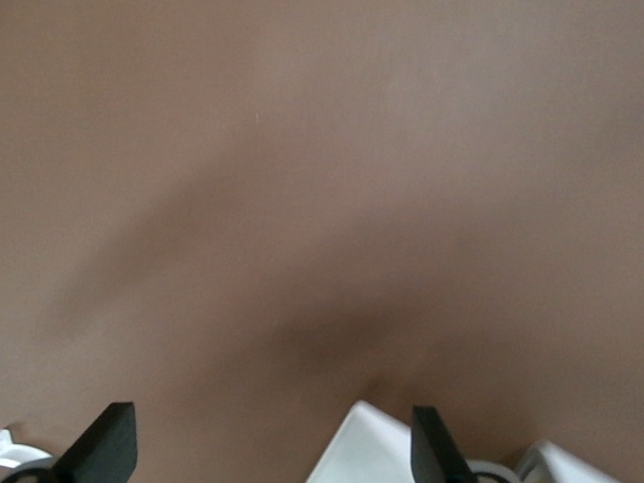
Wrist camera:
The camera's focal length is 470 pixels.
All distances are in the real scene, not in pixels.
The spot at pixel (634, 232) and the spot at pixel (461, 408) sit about 7.1 inches from each other.
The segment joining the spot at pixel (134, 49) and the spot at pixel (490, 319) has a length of 13.9 inches.
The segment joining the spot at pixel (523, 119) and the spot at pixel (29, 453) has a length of 21.5 inches.
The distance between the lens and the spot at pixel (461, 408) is 14.7 inches.
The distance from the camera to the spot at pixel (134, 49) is 14.8 inches.
